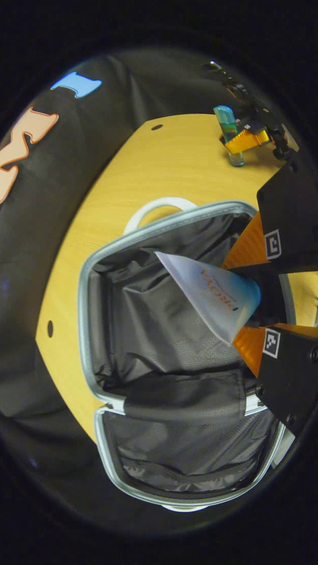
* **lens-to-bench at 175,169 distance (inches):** 12.7
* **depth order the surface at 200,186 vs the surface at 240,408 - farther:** surface at 200,186
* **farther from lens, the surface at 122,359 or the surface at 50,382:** surface at 50,382
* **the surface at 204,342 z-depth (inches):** 7.7
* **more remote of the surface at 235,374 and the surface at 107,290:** surface at 107,290
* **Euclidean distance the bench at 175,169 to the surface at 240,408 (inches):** 17.7
